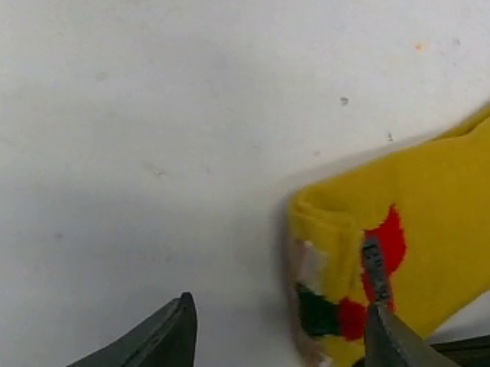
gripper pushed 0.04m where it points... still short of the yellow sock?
yes
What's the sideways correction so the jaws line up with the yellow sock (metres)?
0.070m right, approximately.
